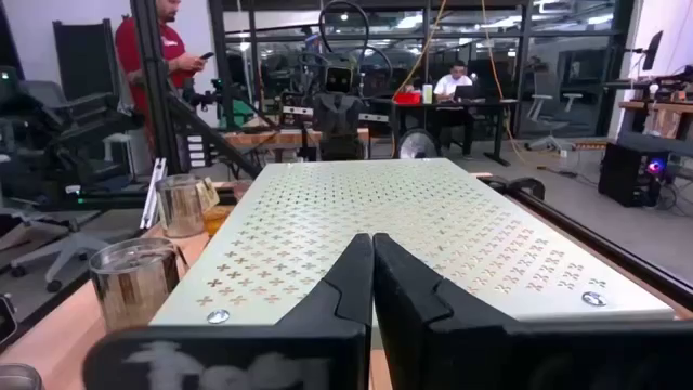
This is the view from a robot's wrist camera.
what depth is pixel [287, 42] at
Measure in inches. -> 151.0 in
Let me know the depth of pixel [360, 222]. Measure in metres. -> 0.261 m
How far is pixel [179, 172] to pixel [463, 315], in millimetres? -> 777 mm
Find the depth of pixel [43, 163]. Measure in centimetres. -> 70.2 cm
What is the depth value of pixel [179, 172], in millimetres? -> 742 mm
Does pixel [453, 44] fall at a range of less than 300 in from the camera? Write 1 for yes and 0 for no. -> 1
